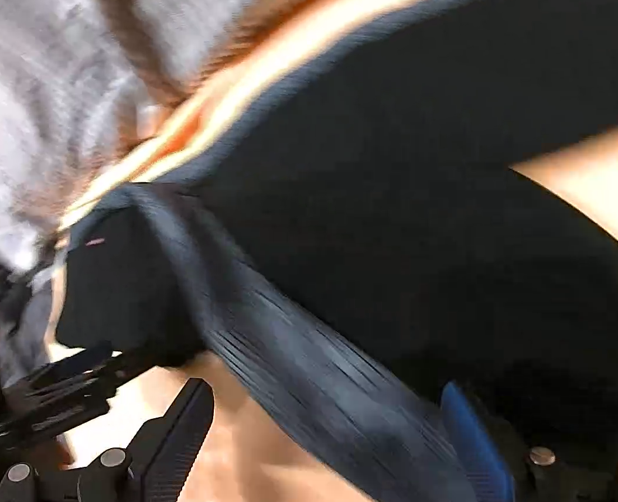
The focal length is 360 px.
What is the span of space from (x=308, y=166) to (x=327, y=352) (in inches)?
4.29

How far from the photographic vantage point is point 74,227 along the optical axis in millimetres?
426

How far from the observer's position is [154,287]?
0.946ft

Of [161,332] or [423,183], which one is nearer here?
[423,183]

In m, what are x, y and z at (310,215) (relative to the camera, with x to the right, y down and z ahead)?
(0.001, -0.020, 0.200)

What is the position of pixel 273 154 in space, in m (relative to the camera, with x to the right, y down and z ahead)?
(-0.024, -0.065, 0.236)

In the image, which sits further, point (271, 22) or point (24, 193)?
point (24, 193)

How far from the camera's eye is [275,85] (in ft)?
0.862

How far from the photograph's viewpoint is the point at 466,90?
0.500 ft

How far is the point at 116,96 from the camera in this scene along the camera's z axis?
0.301 meters

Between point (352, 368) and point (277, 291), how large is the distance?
6.2 centimetres

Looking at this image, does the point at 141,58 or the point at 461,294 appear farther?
the point at 141,58

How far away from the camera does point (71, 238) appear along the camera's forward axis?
0.432 metres

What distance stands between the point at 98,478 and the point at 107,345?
0.775 feet

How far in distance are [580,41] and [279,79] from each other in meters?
0.214

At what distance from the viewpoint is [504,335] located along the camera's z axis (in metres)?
0.131

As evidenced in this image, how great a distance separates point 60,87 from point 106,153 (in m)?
0.110

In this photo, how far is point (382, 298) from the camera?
0.538 feet

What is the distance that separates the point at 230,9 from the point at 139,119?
0.535 ft

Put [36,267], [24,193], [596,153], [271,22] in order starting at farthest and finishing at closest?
[36,267] > [24,193] > [271,22] > [596,153]

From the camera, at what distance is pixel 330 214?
7.51 inches

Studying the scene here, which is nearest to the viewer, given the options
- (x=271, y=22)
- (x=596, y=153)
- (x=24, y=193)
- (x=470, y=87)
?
(x=596, y=153)

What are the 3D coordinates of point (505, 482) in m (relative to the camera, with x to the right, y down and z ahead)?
(0.044, 0.050, 0.059)
